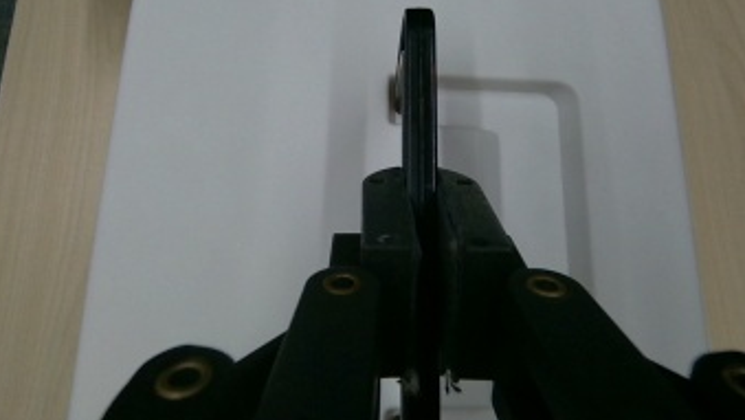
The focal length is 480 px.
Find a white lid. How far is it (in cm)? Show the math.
Position in the image: (223, 128)
Edges: (105, 174), (673, 113)
Span in the image = sqrt((673 - 105)^2 + (174 - 113)^2) = 571 px
Actual span: about 18.3 cm
Distance = focal length * actual span / span in the image = 480 * 18.3 / 571 = 15.4 cm
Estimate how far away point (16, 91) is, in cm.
30.5
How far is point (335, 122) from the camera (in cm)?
14.8
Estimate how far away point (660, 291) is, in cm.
14.6
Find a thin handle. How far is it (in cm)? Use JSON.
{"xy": [416, 73], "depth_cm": 10.5}
